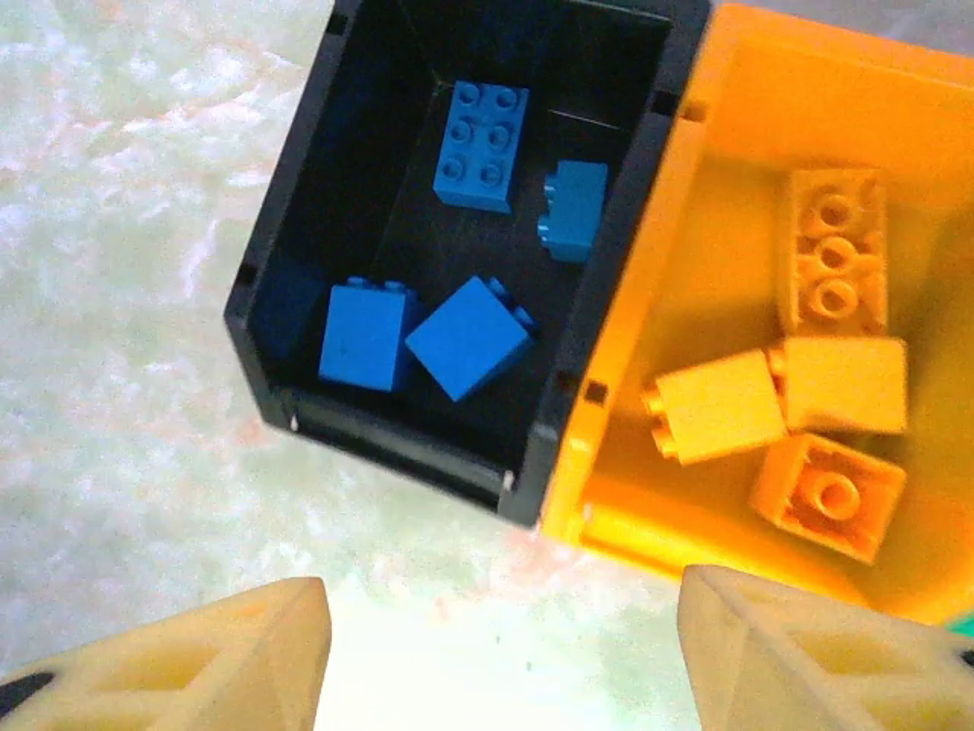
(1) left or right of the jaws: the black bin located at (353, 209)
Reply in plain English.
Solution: Relative to the end effector, the black bin located at (353, 209) falls on the left.
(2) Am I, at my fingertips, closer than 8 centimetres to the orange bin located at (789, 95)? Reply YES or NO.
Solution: NO
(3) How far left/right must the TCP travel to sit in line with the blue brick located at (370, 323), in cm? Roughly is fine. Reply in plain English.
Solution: Compared with the fingertips, the blue brick located at (370, 323) sits off to the side by 5 centimetres to the left.
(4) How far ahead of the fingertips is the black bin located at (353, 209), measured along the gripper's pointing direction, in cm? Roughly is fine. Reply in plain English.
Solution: The fingertips would draw even with the black bin located at (353, 209) after a forward move of 17 centimetres.
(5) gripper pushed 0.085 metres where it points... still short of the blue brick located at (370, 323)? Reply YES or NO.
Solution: YES
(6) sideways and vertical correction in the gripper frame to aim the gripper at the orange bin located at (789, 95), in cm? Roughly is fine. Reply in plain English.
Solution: The alignment correction needed for the orange bin located at (789, 95) in gripper coordinates is 10 centimetres to the right and 7 centimetres up.
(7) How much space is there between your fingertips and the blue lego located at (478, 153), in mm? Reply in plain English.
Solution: Straight-line range from the fingertips to the blue lego located at (478, 153): 197 millimetres.
